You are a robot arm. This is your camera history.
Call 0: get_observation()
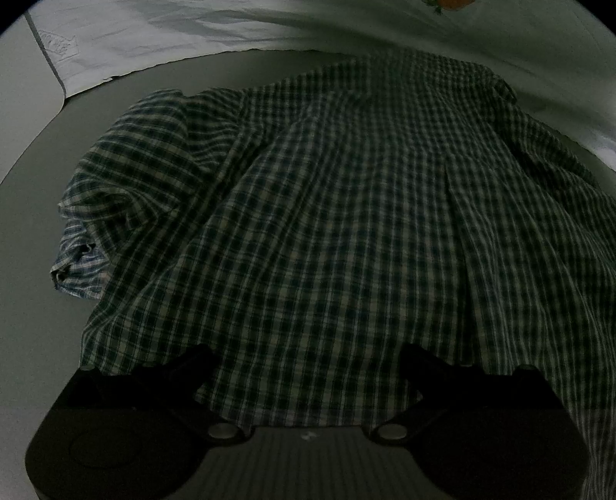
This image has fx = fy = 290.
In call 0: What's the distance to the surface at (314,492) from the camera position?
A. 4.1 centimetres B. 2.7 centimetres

A. 4.1 centimetres

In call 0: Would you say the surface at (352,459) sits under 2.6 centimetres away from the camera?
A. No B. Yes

A. No

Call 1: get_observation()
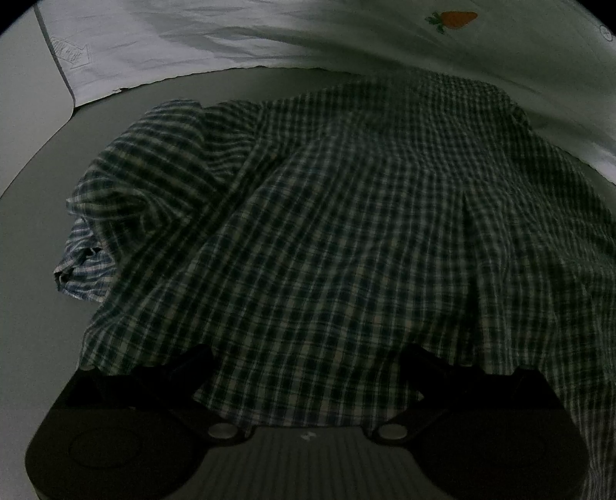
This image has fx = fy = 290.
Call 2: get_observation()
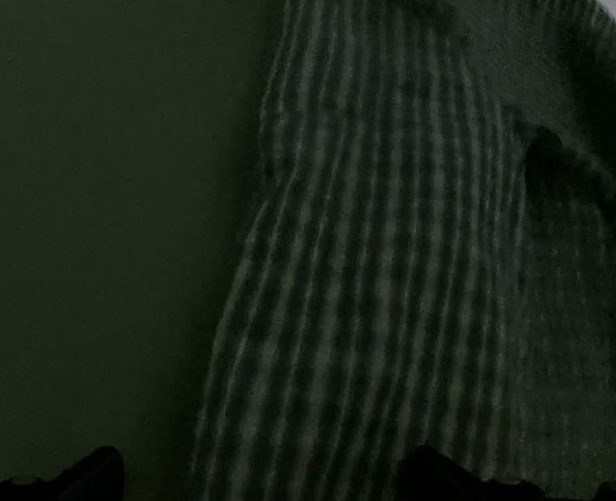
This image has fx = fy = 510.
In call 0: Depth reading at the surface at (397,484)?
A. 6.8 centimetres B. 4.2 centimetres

B. 4.2 centimetres

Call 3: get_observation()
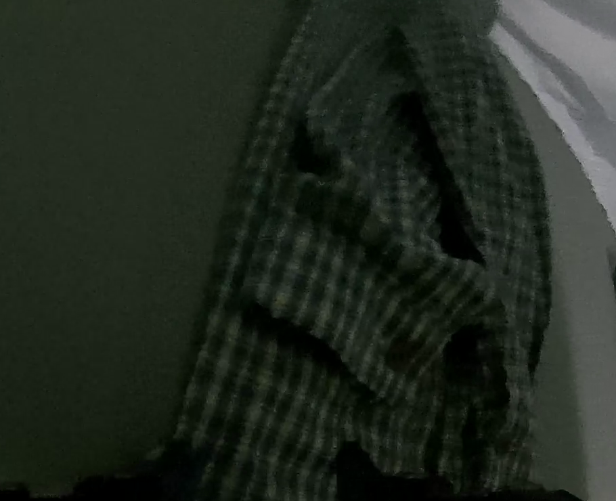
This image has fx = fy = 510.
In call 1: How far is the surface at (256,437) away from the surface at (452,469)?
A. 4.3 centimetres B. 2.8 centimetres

A. 4.3 centimetres

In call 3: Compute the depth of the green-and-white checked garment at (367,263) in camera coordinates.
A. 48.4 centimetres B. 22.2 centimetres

B. 22.2 centimetres

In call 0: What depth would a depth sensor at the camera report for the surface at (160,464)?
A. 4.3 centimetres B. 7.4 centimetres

A. 4.3 centimetres

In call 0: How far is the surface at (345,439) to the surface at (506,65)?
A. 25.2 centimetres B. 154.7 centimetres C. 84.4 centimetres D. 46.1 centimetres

D. 46.1 centimetres

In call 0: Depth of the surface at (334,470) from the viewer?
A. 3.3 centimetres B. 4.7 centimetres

B. 4.7 centimetres

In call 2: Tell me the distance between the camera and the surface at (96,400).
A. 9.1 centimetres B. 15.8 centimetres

B. 15.8 centimetres

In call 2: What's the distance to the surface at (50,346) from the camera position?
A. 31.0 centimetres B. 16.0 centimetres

B. 16.0 centimetres

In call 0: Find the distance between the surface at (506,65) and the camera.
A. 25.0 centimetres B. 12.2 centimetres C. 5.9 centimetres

A. 25.0 centimetres

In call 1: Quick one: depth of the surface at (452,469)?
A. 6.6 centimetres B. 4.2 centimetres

B. 4.2 centimetres

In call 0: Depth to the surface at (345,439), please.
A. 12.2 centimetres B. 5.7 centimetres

B. 5.7 centimetres

